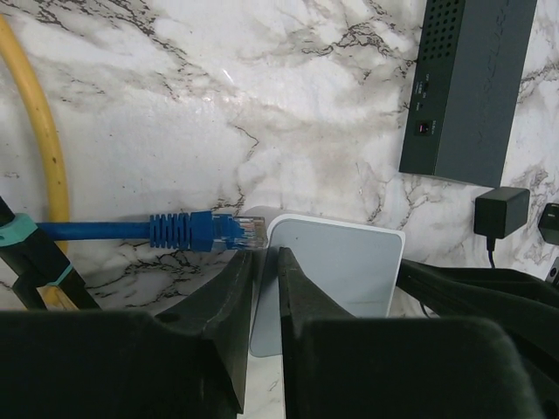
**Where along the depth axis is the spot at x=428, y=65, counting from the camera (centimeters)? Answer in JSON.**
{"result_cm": 21.3}

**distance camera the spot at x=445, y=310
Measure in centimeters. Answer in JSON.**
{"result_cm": 19.8}

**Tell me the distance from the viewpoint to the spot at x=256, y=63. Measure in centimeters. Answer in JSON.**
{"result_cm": 15.2}

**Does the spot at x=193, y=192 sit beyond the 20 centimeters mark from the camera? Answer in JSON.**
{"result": false}

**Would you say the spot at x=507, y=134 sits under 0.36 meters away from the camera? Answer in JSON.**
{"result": true}

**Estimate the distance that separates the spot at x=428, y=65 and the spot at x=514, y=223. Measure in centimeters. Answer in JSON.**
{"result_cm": 17.0}

